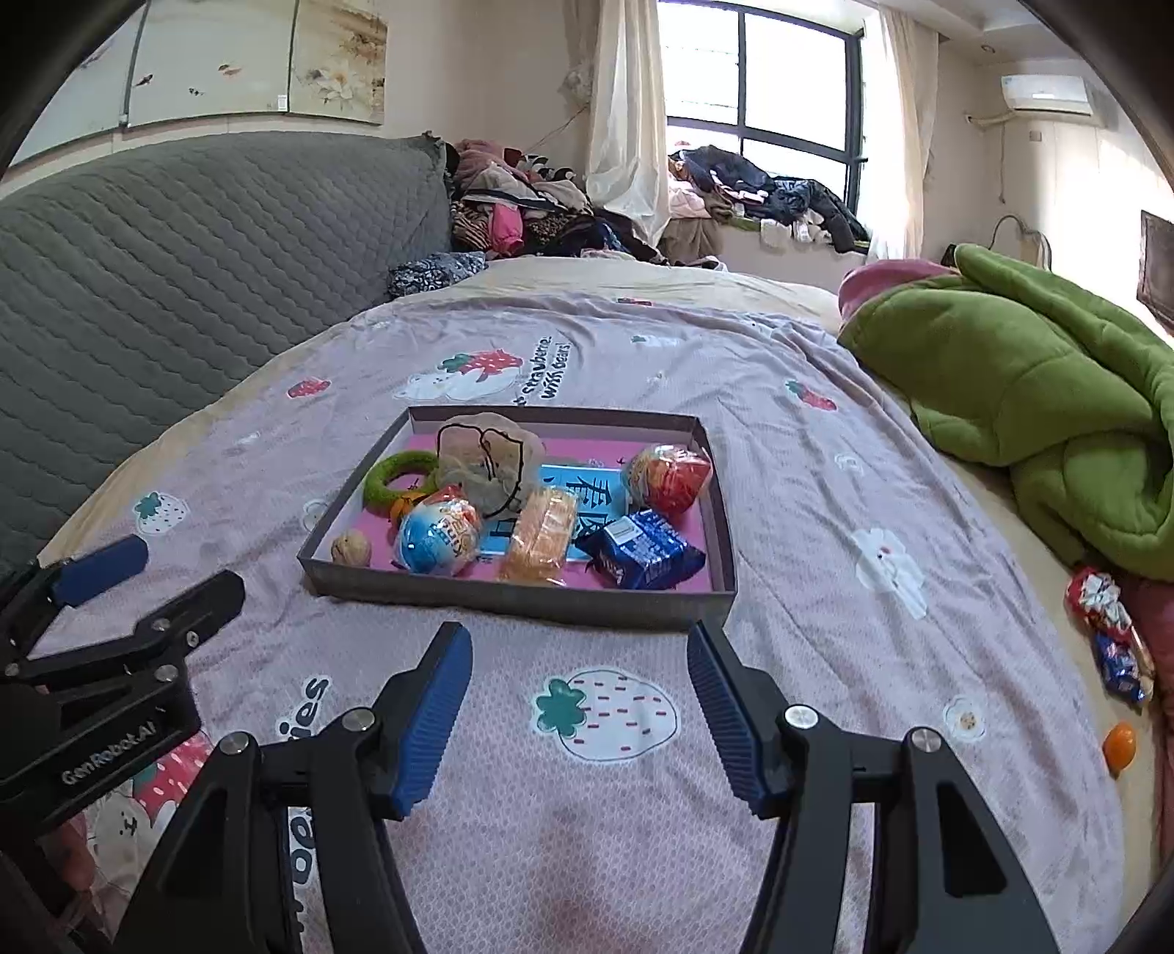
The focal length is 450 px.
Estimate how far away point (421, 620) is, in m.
0.271
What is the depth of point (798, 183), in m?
2.037
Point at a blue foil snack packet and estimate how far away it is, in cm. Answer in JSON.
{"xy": [637, 551], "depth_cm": 28.9}
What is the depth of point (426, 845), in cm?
15.5
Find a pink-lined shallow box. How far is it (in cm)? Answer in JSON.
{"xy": [577, 435], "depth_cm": 44.0}
